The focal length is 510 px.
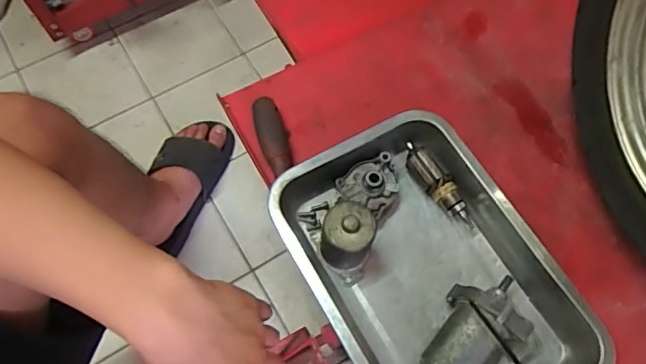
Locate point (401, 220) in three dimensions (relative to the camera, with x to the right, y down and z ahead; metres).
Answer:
(0.082, 0.041, 0.536)

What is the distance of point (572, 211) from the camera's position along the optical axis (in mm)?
546

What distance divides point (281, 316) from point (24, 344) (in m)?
0.43

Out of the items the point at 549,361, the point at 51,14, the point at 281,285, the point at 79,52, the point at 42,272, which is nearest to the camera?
the point at 42,272

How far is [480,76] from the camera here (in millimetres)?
613

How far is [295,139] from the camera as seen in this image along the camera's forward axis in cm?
57.9

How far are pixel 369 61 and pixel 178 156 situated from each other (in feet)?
1.37

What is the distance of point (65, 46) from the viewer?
104.4 centimetres

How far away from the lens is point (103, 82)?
101.7 centimetres

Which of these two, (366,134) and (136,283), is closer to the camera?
(136,283)

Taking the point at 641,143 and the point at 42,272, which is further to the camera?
the point at 641,143

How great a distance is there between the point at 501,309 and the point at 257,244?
511 mm

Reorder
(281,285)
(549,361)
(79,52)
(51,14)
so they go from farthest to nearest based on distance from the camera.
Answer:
(79,52) > (51,14) > (281,285) > (549,361)

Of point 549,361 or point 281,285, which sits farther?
point 281,285

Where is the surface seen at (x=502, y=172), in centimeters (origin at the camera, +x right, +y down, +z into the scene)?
(19.7, -1.1, 55.8)

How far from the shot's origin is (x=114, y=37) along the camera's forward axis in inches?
42.38

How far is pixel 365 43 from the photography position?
639 mm

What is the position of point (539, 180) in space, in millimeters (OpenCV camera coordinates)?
(236, -1, 556)

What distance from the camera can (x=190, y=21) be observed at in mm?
1093

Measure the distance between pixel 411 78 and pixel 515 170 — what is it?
16.4 cm

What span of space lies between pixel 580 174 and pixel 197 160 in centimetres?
60.2

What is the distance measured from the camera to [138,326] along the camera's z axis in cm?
33.1

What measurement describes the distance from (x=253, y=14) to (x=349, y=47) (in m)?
0.49
